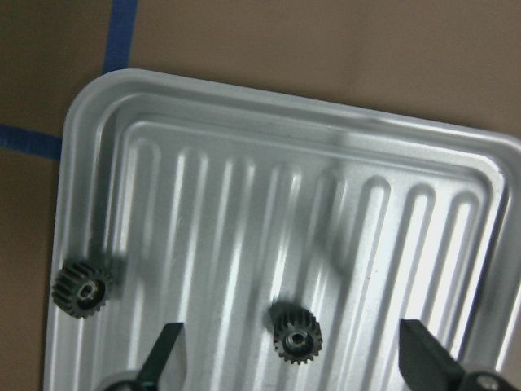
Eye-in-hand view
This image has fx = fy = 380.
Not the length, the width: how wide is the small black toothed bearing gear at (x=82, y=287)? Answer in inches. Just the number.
0.9

